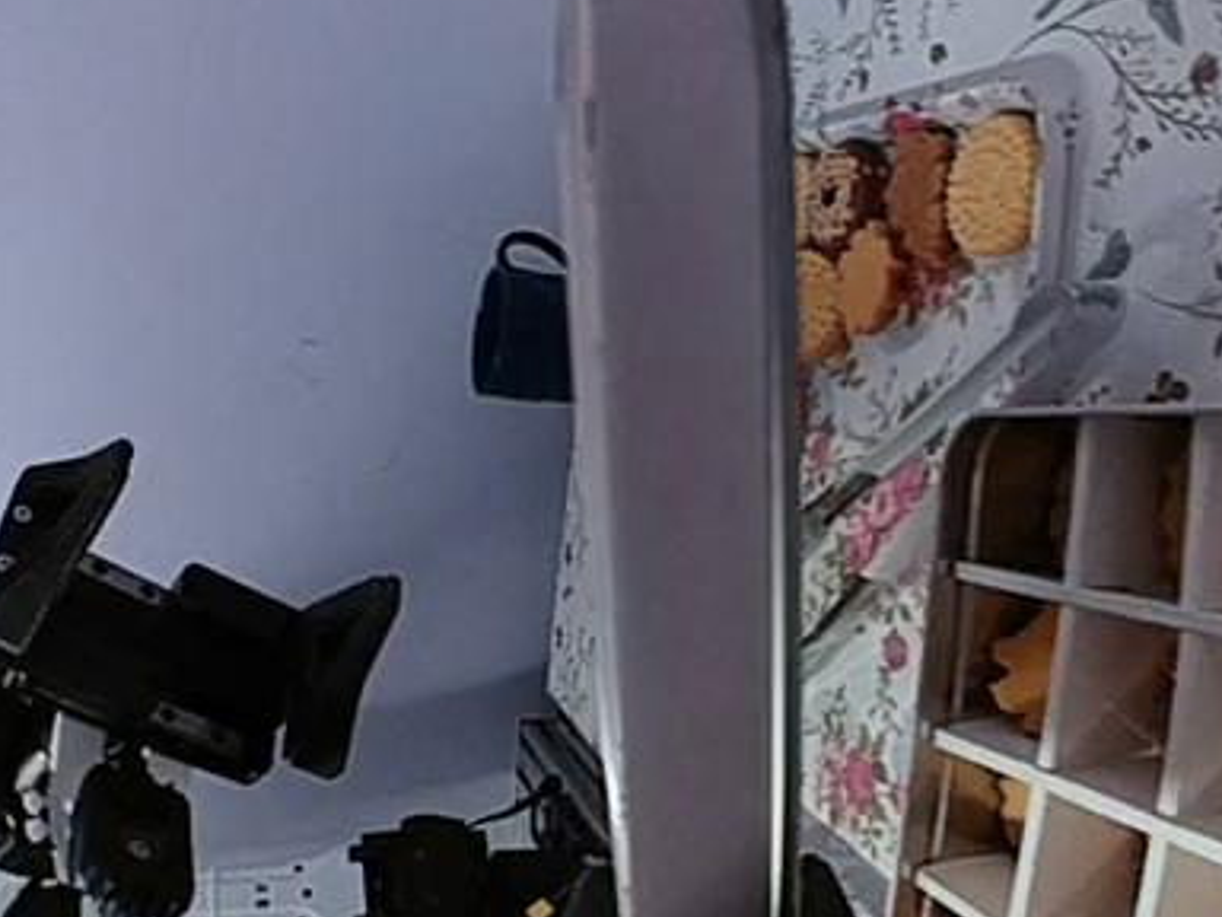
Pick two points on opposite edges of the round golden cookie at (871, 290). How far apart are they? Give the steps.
True span ~ 4.2 cm
Edge pixels: (871, 224), (871, 332)
Apparent span = 332 - 224 = 108 px
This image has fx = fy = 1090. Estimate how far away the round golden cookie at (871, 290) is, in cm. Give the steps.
Depth = focal length * true span / apparent span = 1090 * 4.2 / 108 = 42.4 cm
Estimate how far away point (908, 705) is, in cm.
37.1
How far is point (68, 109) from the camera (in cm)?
71.0
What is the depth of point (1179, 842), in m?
0.20
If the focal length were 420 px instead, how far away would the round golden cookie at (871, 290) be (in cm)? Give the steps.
Depth = focal length * true span / apparent span = 420 * 4.2 / 108 = 16.3 cm
